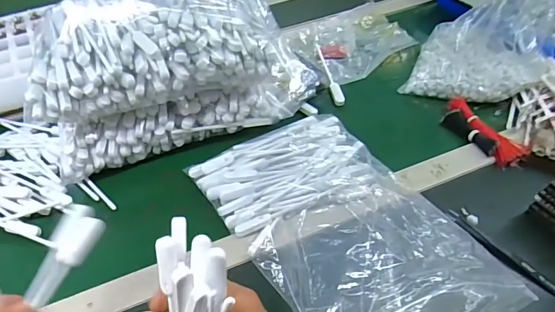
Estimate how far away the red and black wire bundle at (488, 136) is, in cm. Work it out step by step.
Endpoints: (448, 101), (521, 159)
Real span: about 12.6 cm
Span in pixels = sqrt((521 - 448)^2 + (159 - 101)^2) = 93 px
Focal length: about 410 px
Depth = focal length * real span / span in pixels = 410 * 12.6 / 93 = 55.5 cm
